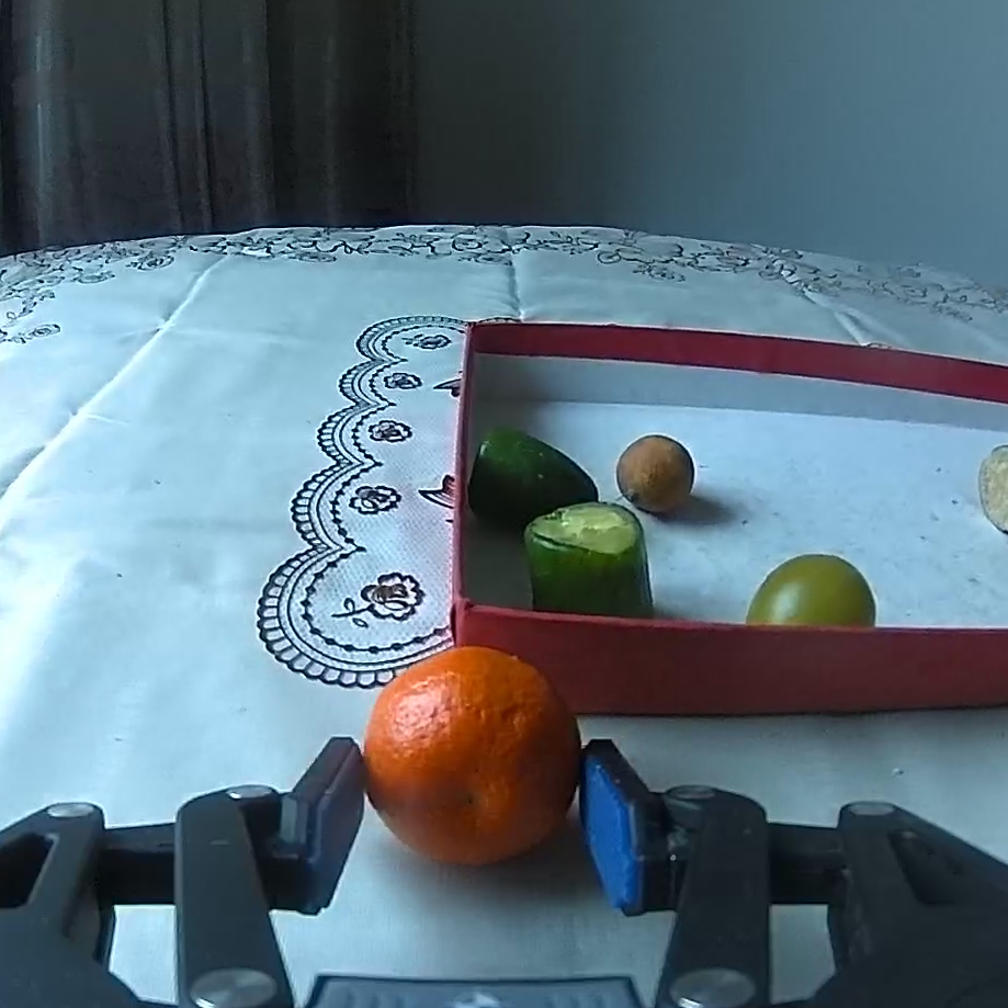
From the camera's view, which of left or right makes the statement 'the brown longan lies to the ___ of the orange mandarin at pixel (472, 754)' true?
right
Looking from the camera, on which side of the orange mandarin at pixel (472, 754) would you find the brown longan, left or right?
right
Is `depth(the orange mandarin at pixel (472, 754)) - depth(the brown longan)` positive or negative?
negative
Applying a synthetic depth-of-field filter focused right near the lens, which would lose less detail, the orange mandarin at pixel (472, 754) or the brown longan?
the orange mandarin
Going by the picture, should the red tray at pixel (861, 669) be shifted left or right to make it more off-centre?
right
